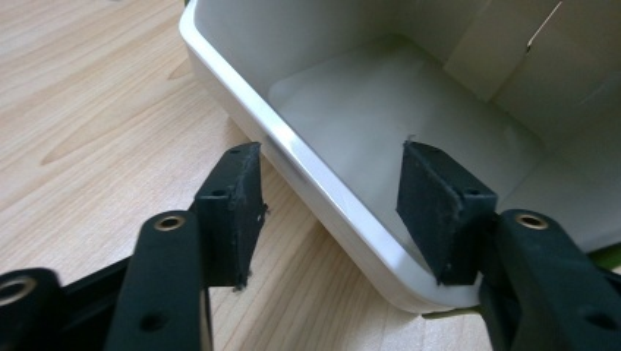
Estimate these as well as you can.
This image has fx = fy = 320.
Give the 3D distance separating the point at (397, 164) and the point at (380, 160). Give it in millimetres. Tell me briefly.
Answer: Close to 10 mm.
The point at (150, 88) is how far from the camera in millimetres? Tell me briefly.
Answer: 184 mm, roughly.
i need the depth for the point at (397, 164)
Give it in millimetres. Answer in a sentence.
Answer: I'd say 174 mm.
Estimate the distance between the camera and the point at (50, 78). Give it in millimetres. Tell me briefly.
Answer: Maybe 179 mm.
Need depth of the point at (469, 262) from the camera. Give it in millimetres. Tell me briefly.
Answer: Around 78 mm.
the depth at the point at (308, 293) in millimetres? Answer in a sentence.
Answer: The depth is 135 mm.
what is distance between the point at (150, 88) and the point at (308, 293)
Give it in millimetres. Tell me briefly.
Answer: Close to 145 mm.
